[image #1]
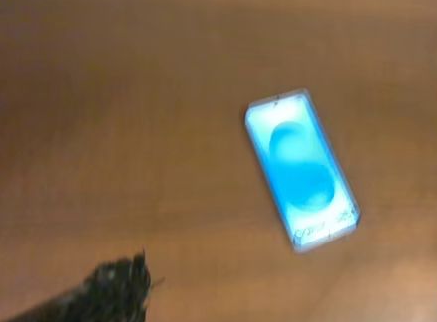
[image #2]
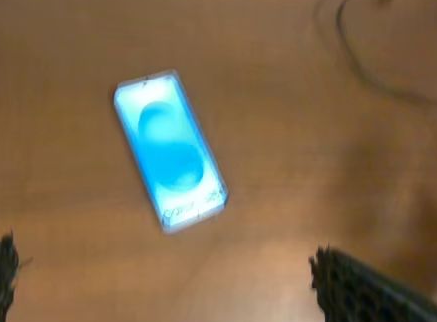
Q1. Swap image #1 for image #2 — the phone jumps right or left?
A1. left

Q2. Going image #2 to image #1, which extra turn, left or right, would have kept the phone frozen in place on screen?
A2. right

